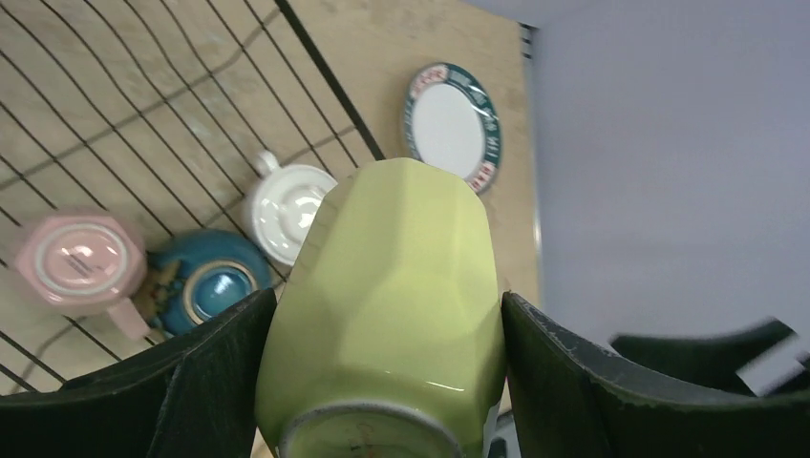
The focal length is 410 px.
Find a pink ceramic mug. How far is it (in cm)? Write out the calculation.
Position in the image: (79, 262)
Edges: (74, 316), (110, 214)
Apparent span = sqrt((110 - 74)^2 + (316 - 214)^2) = 108 px
Actual span: about 7.1 cm
Distance from the camera = focal length * actual span / apparent span = 410 * 7.1 / 108 = 27.0 cm
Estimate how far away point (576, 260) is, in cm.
79.1
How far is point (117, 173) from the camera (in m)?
0.386
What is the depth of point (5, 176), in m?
0.339
